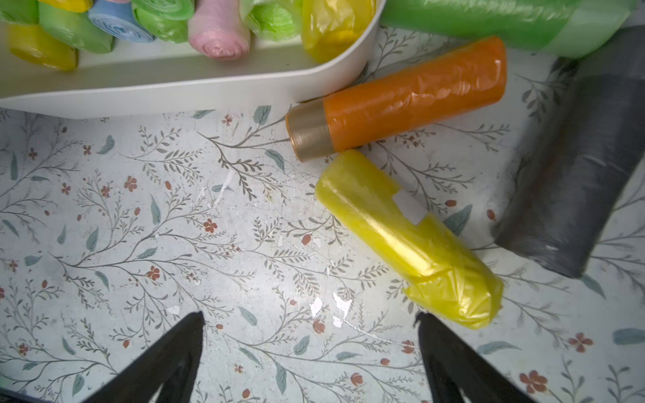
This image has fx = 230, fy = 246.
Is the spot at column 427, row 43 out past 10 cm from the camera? yes
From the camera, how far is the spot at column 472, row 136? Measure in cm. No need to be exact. about 18 cm
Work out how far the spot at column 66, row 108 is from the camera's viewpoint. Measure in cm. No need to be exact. about 20 cm
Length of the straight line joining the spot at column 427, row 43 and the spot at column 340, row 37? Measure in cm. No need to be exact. about 8 cm
